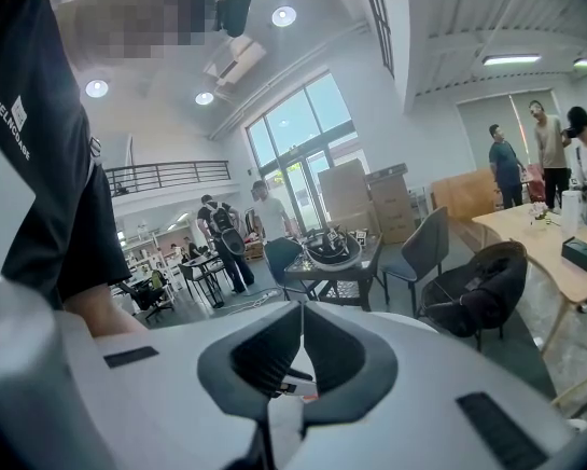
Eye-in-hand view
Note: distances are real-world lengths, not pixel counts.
The distance separating point x=155, y=196 and point x=322, y=157 is roughly 4.5 m.
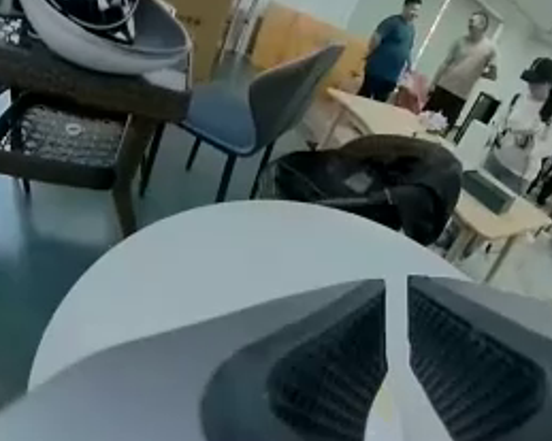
The distance separating point x=401, y=220 and point x=329, y=246 is roughly 0.3 m.
